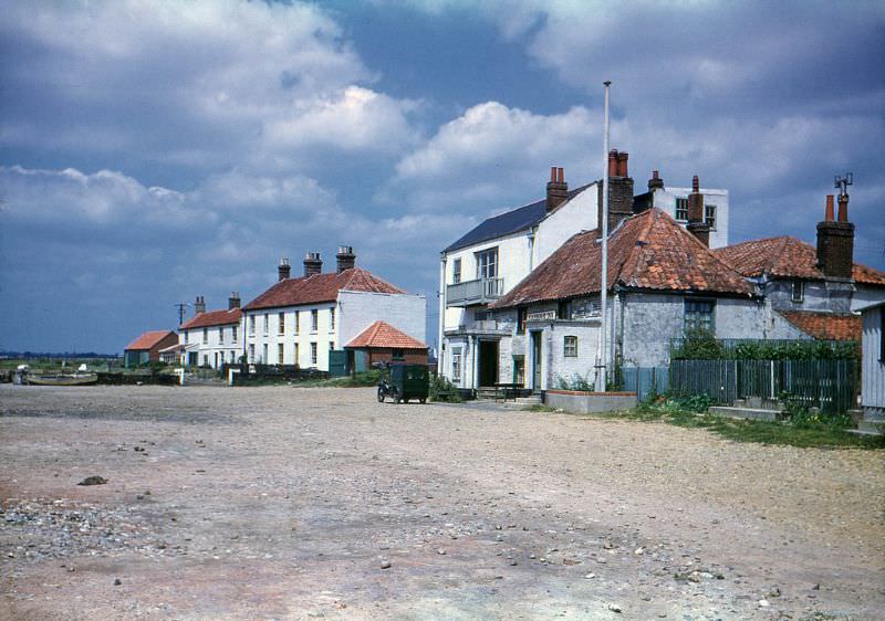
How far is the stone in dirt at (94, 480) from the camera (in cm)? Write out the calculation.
Opposite edges: (77, 483), (107, 481)
Physical span ≈ 38.7 cm
Span in pixels = √((107 - 77)² + (483 - 481)²) = 30 px
Focal length ≈ 830 px
Depth = focal length × physical span / span in pixels = 830 × 38.7 / 30 = 1070.7 cm
